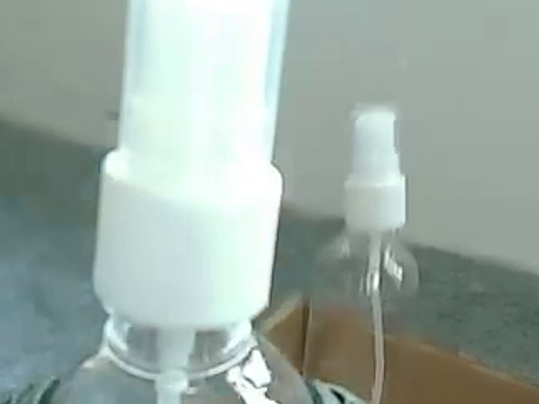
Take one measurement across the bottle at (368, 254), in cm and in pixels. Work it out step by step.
True span ≈ 3.5 cm
Edge pixels: (329, 244), (416, 267)
Apparent span = √((416 - 329)² + (267 - 244)²) = 90 px
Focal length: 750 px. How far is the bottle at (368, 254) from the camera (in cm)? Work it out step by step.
Depth = focal length × true span / apparent span = 750 × 3.5 / 90 = 29.2 cm
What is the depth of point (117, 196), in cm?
9.1
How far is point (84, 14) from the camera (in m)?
0.556
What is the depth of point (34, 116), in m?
0.626
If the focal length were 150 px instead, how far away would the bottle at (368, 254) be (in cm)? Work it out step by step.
Depth = focal length × true span / apparent span = 150 × 3.5 / 90 = 5.8 cm
